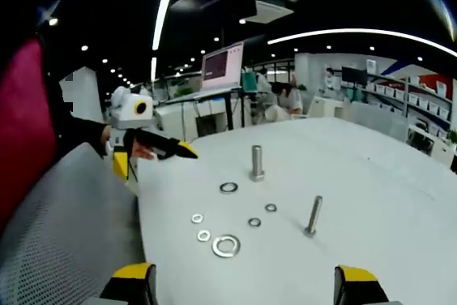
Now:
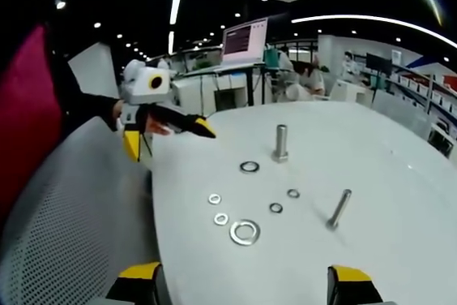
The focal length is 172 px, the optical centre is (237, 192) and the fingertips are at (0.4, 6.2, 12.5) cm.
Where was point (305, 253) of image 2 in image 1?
[285, 261]
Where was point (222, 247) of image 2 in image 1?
[205, 260]
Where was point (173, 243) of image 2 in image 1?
[160, 260]
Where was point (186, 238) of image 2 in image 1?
[172, 254]
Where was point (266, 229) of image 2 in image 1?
[246, 242]
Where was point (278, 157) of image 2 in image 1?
[255, 176]
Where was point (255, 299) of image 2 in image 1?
out of view
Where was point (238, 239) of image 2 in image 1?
[220, 252]
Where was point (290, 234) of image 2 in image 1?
[269, 245]
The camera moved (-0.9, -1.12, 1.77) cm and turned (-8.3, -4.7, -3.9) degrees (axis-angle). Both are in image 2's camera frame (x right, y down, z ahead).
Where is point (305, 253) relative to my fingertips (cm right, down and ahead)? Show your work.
Same point in image 1: (285, 261)
Lens distortion: large, but it mostly cancels out here
Corrected for the turn = (285, 261) rotated by (8.3, 4.7, 3.9) degrees = (294, 238)
Disparity in y = 238 - 253 = -15 px
Pixels from centre = 238 - 192 = 46 px
Depth = (focal length * move down - pixels from centre * move ahead) / disparity = (172 * (-1.12) - 46 * 1.77) / (-15) = (-192.64 - 81.42) / (-15) = -274.06 / (-15) = 18.3 cm
Right of the camera ≈ 8.1 cm
Down from the camera ≈ 7.2 cm
From the fingertips = (right, down, depth) - fingertips = (8.1, 7.2, 18.3) - (0.4, 6.2, 12.5) = (7.7, 1.0, 5.8) cm
Would closing now pinch that exact spot? no
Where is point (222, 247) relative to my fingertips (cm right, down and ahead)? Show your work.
Same point in image 1: (205, 260)
Lens distortion: too large to triangulate
Depth by eye ≈ 19.2 cm
Right of the camera ≈ -1.7 cm
Down from the camera ≈ 6.3 cm
From the fingertips = (right, down, depth) - fingertips = (-1.7, 6.3, 19.2) - (0.4, 6.2, 12.5) = (-2.1, 0.1, 6.7) cm
Would closing now pinch that exact spot? no
